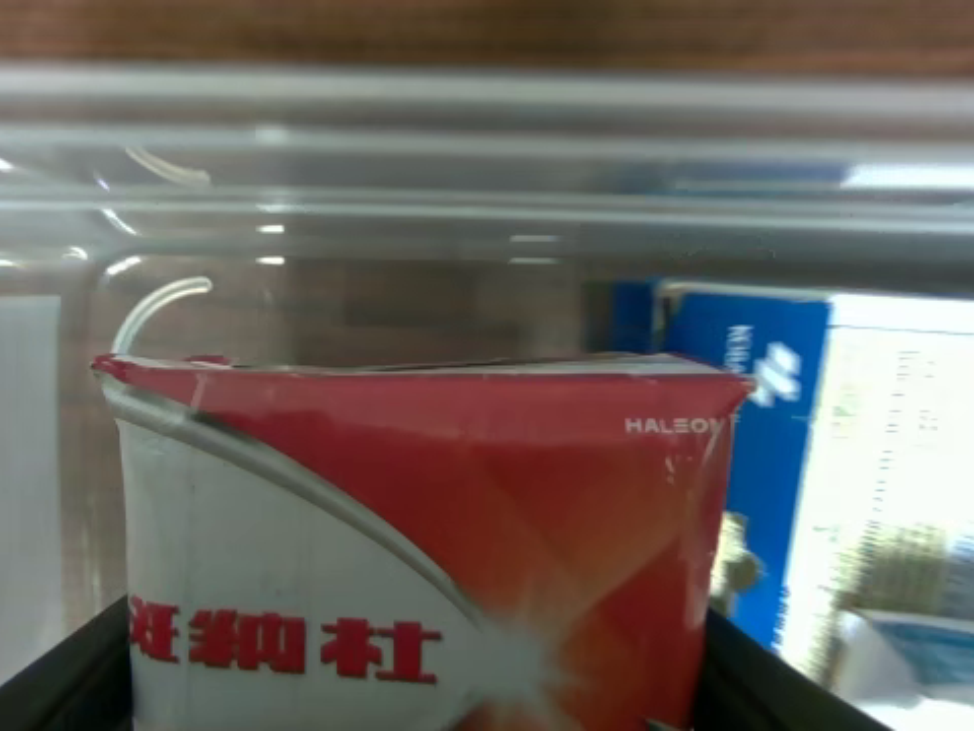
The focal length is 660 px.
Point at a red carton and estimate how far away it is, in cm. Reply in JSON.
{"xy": [423, 535], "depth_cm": 6.6}
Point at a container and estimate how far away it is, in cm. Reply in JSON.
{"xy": [307, 216], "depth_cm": 14.3}
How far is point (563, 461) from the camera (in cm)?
6.5
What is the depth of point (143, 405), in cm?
6.8
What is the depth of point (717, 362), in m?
0.110
